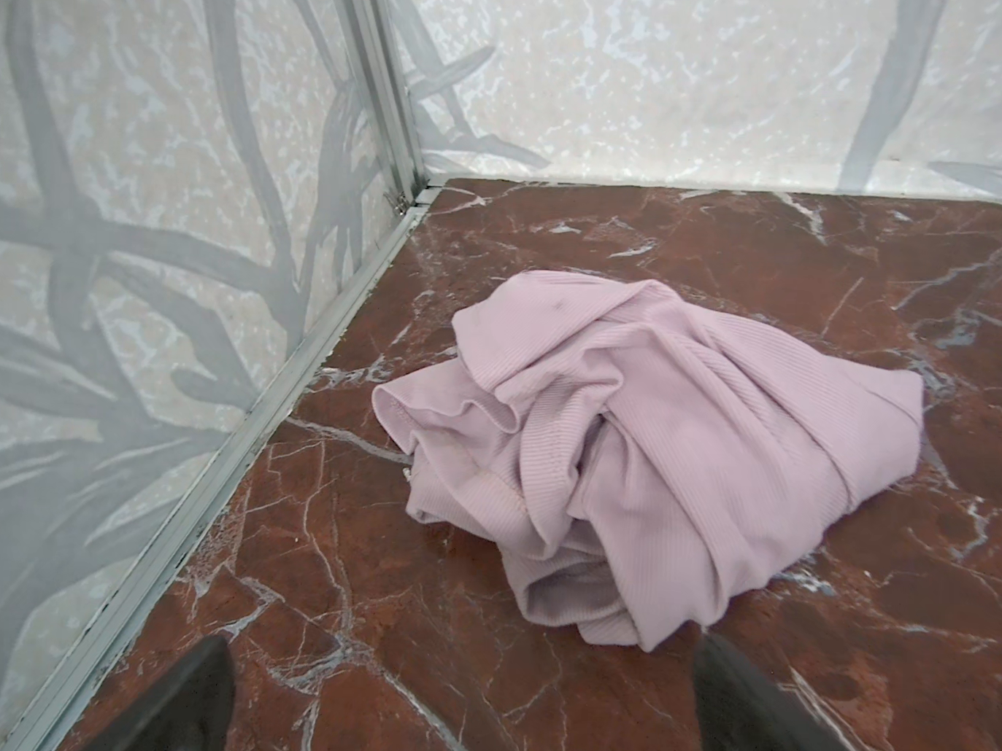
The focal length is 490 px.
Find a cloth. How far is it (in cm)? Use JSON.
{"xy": [643, 444], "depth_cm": 19.8}
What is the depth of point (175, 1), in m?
0.294
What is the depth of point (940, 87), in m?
0.328
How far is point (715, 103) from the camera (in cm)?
38.3
